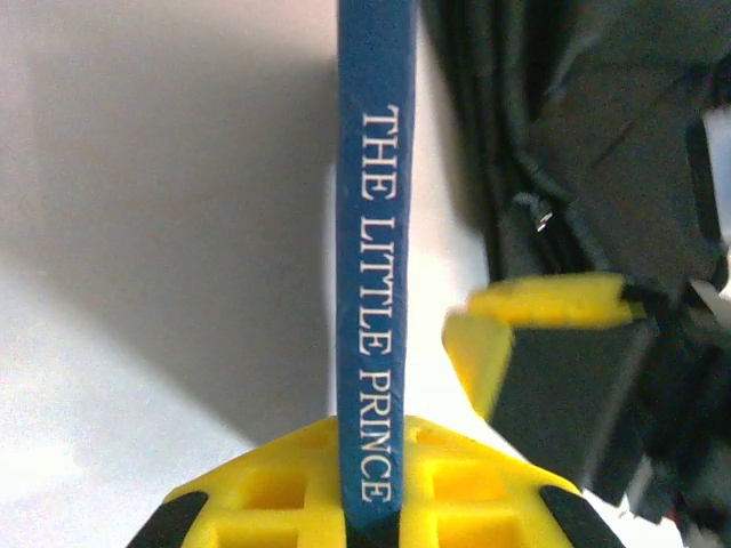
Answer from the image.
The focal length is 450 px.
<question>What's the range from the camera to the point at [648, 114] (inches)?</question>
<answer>11.5 inches.</answer>
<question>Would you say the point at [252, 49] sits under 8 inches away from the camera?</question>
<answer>Yes.</answer>
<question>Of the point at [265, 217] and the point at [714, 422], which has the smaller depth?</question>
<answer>The point at [714, 422].</answer>
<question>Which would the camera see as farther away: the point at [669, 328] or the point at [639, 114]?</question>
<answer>The point at [639, 114].</answer>
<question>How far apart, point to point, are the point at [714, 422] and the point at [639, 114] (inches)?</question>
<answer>9.2 inches.</answer>
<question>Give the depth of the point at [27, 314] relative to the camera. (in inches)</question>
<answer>4.8 inches.</answer>
